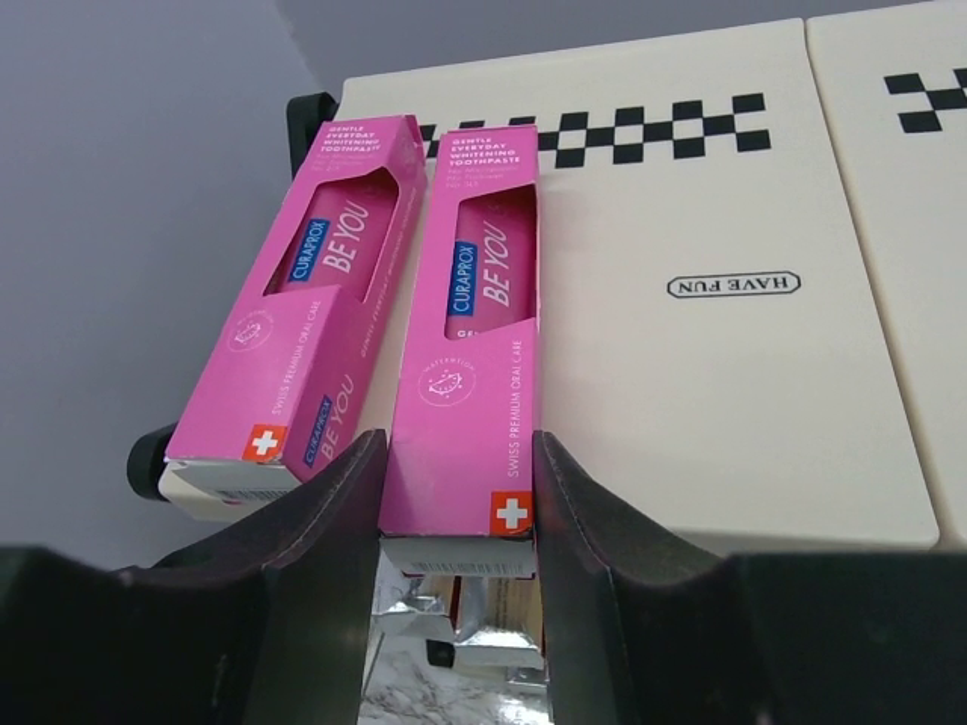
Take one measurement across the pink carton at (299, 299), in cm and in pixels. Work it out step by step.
Physical size ≈ 4.8 cm
Endpoints: (247, 276), (382, 338)
Size in the image = sqrt((382 - 247)^2 + (338 - 276)^2) = 149 px
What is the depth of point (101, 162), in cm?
30.5
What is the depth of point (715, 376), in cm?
17.9
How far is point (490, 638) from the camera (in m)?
0.30
